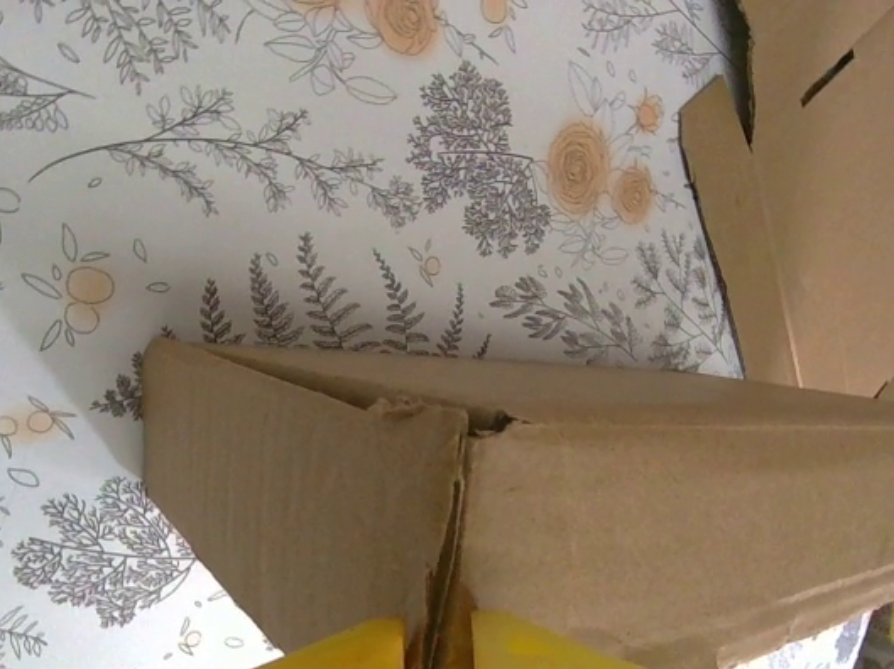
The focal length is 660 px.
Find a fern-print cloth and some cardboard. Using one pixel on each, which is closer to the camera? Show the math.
Fern-print cloth: at (365, 176), depth ~ 24.0 cm
Cardboard: at (678, 522), depth ~ 11.8 cm
Comparison: 11.8 < 24.0
Closer: cardboard
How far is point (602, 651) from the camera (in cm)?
11.5
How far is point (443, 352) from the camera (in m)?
0.278
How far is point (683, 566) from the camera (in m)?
0.123
